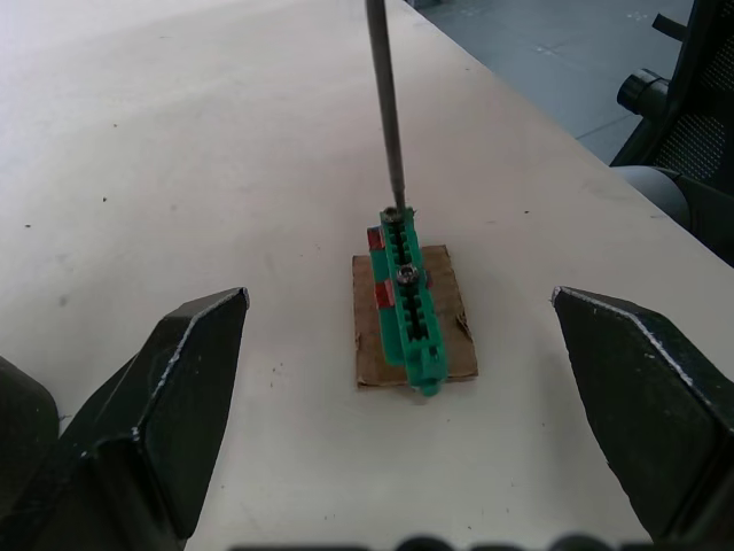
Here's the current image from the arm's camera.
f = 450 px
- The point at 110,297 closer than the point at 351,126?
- yes
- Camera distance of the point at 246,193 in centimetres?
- approx. 15.4 centimeters
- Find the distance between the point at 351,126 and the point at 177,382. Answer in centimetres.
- approx. 12.9 centimeters
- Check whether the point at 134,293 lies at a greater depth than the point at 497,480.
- yes
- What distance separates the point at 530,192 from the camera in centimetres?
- approx. 13.9 centimeters
